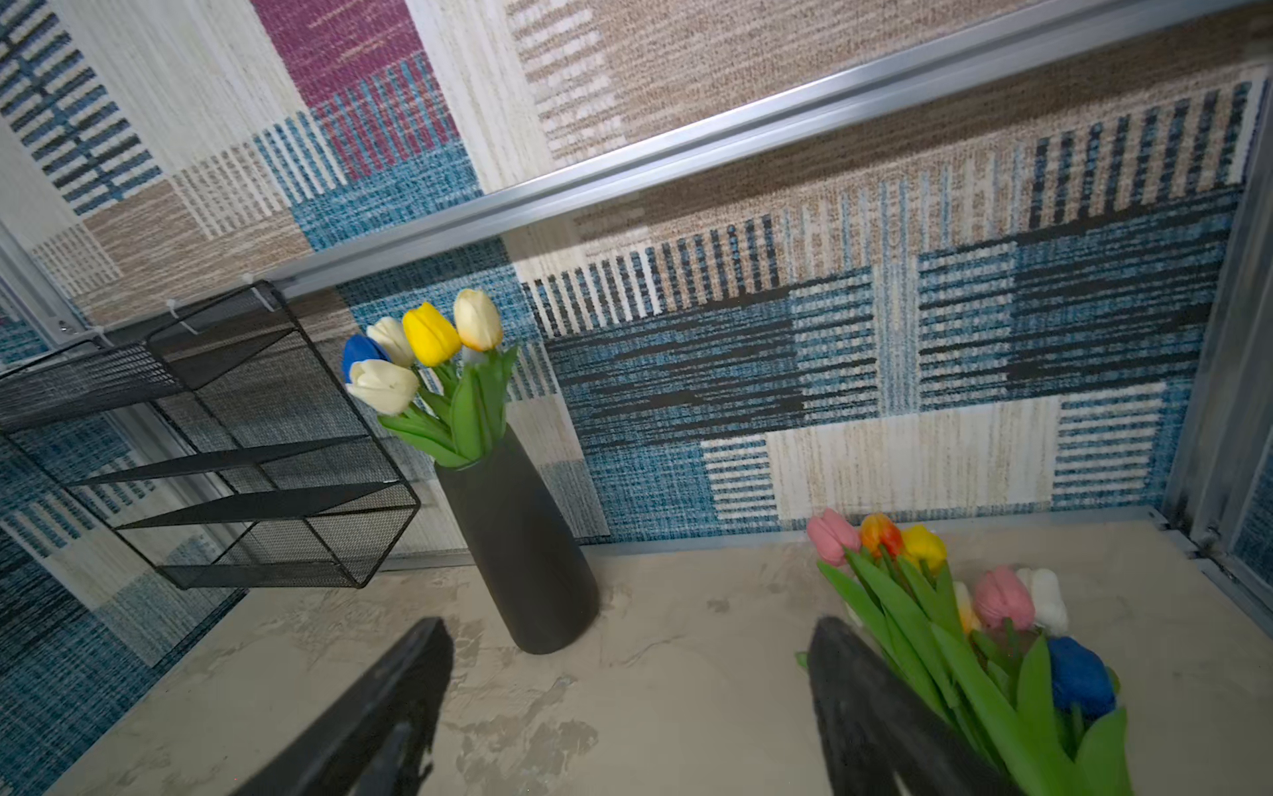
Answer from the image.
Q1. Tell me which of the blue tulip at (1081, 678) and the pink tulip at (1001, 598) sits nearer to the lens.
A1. Going with the blue tulip.

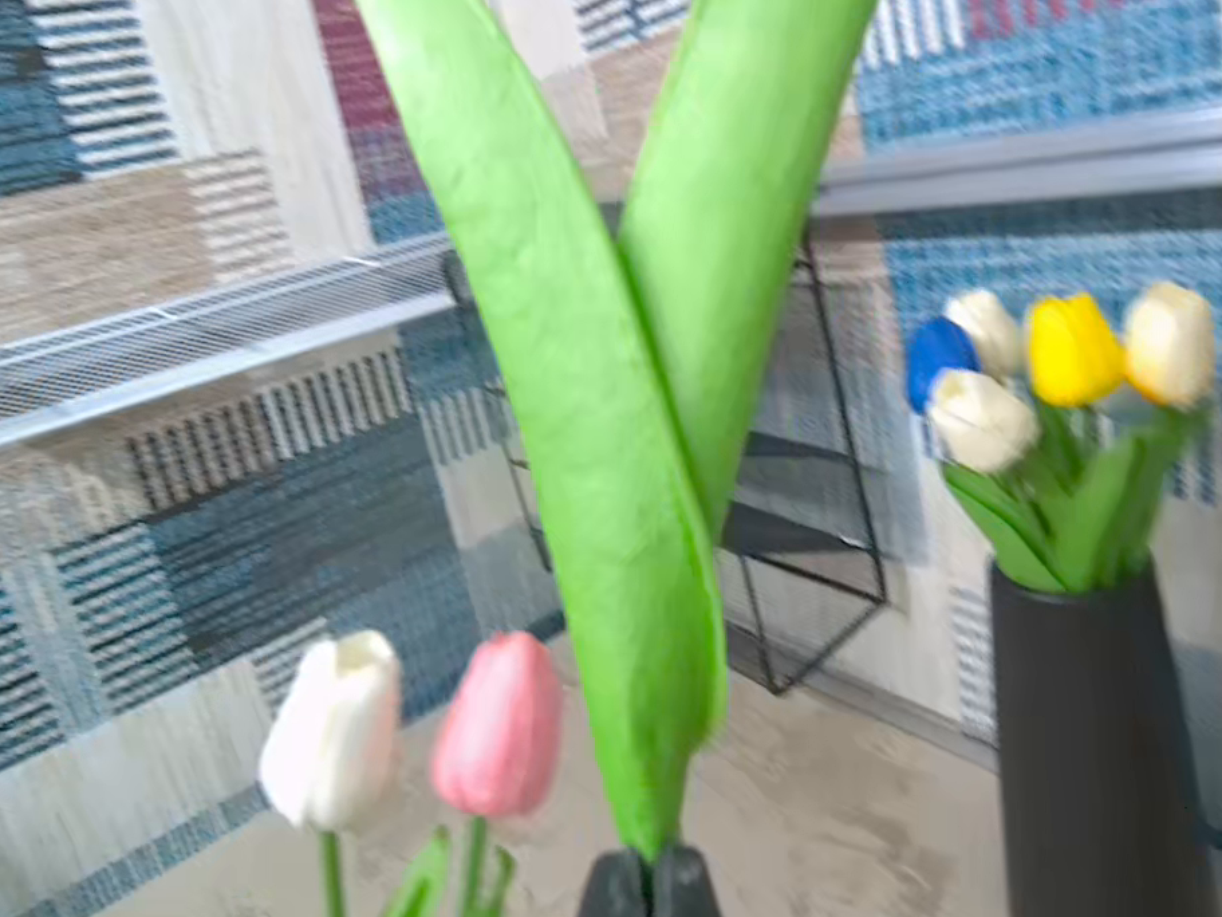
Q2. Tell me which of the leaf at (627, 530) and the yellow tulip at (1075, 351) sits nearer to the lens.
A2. Going with the leaf.

